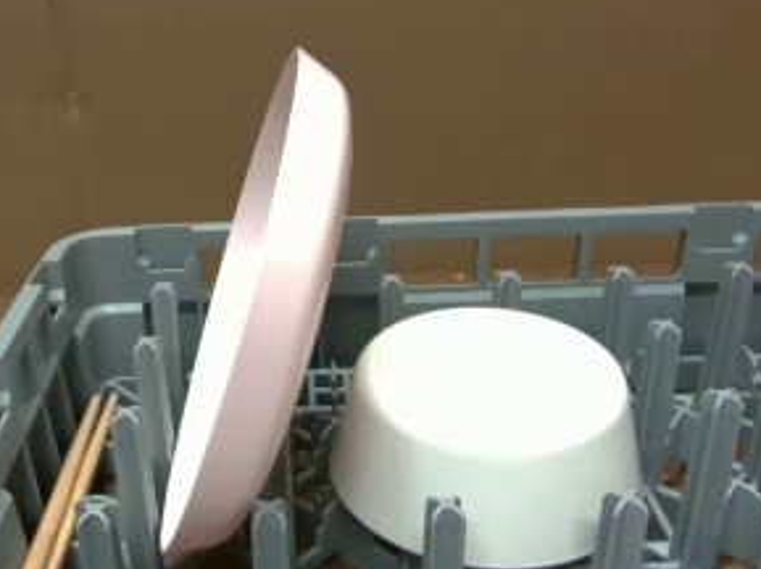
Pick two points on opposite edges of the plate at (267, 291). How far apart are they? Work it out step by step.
Actual size ≈ 15.1 cm
Opposite edges: (206, 547), (325, 69)
Apparent size = √((325 - 206)² + (547 - 69)²) = 493 px
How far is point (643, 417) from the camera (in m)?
0.354
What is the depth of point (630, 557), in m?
0.249
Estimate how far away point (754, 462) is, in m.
0.369
